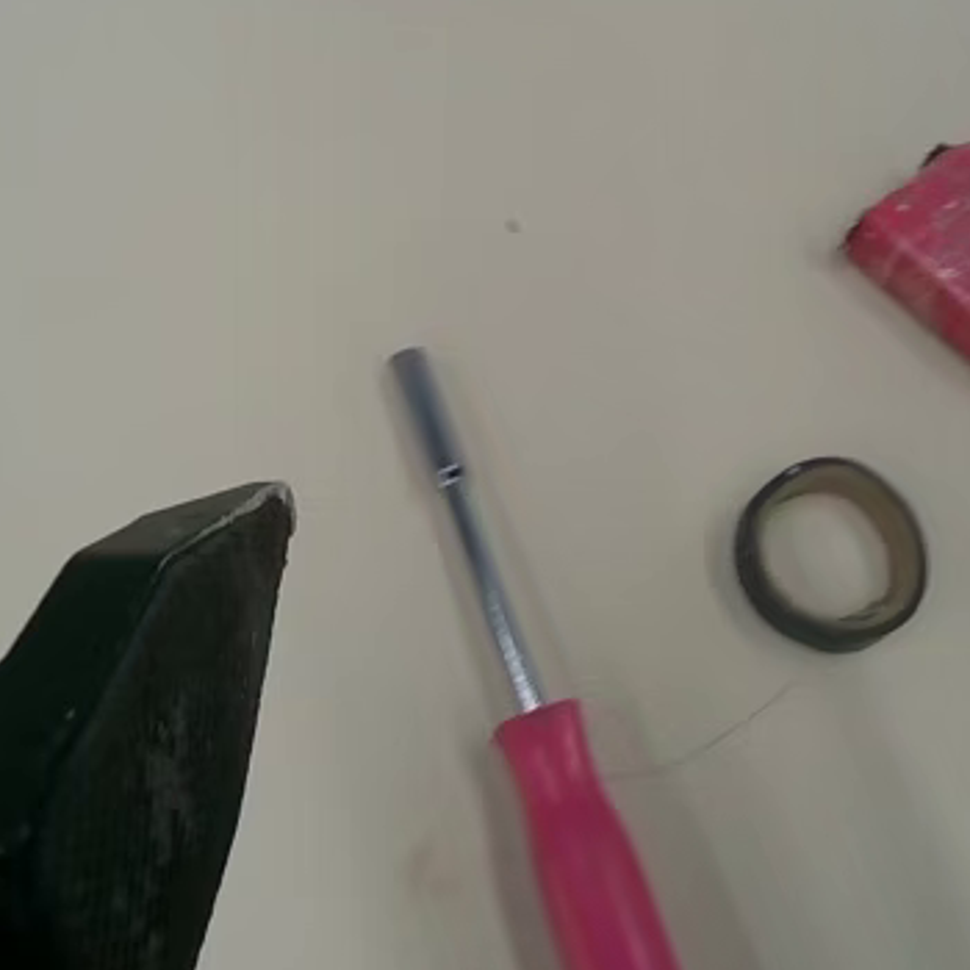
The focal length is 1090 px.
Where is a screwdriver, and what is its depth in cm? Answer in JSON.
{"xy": [616, 957], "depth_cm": 19.9}
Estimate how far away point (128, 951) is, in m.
0.067
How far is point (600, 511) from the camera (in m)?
0.253
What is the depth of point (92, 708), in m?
0.063
